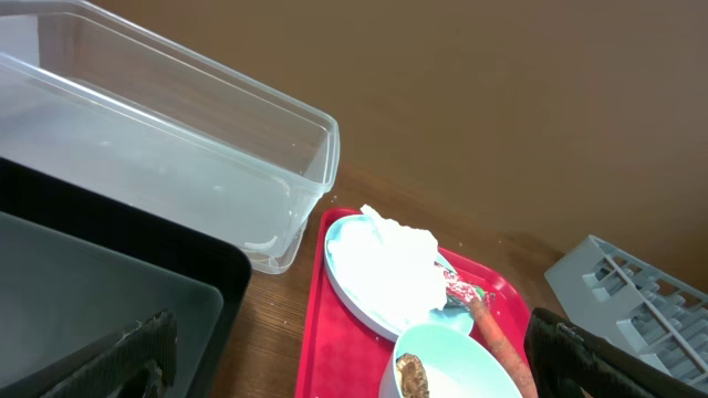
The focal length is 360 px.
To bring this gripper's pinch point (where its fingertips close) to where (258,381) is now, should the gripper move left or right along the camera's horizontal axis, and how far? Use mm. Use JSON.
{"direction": "left", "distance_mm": 66}

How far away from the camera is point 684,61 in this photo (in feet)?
1.712

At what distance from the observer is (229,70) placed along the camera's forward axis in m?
0.407

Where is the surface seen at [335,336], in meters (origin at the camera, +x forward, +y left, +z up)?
(0.306, 0.016, -0.116)

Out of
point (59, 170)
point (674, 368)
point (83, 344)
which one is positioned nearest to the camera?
point (83, 344)

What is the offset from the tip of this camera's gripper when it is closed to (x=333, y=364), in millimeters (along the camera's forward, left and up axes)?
(188, 16, -96)

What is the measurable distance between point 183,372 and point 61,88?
20.7 centimetres

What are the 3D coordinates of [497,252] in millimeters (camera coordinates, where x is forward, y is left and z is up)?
(609, -242, -89)

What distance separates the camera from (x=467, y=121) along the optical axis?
578 mm

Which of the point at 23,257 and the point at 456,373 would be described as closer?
the point at 23,257

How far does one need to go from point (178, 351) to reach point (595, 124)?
64.7cm

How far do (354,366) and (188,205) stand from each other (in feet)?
0.628

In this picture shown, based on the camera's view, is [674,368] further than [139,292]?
Yes

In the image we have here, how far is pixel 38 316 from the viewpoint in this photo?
0.215 m

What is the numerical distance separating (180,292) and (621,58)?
25.42 inches

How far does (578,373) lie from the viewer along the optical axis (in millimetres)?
74

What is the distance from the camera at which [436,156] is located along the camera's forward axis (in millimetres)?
609

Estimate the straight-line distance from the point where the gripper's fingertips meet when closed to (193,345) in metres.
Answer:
0.196

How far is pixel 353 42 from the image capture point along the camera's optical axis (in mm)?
525

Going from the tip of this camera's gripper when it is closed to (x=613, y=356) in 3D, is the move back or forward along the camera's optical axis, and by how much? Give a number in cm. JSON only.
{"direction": "back", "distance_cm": 2.8}

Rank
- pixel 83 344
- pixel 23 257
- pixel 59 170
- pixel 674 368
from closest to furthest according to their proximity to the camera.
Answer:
1. pixel 83 344
2. pixel 23 257
3. pixel 59 170
4. pixel 674 368

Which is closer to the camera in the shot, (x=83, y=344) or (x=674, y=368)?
(x=83, y=344)

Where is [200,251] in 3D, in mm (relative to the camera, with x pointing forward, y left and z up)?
(276, 119, -39)

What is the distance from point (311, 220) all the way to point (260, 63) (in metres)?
0.274

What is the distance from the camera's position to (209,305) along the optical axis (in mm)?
276

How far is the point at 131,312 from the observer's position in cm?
24.3

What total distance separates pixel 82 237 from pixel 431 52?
18.91 inches
